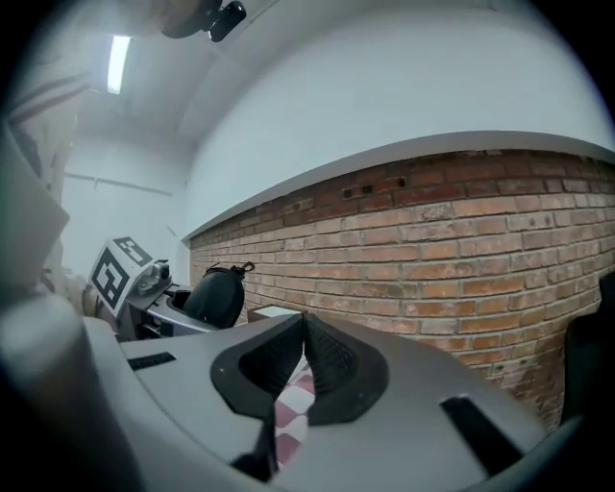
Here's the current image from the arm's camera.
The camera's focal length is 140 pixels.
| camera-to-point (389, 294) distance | 41.1 cm |
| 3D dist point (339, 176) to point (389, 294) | 46.4 cm |
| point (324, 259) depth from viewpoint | 55.4 cm |
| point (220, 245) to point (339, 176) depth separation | 57.8 cm |
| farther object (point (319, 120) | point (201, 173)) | Point (201, 173) |
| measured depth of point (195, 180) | 143.2 cm |
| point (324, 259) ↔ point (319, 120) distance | 53.0 cm |
